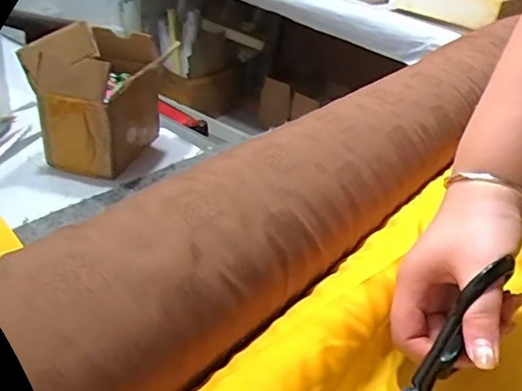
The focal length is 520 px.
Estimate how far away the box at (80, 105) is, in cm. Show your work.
Endpoints: (85, 21), (85, 176)
Actual span ≈ 17.6 cm
Apparent span = 176 - 21 = 155 px
Distance = focal length · actual span / apparent span = 520 · 17.6 / 155 = 59.0 cm
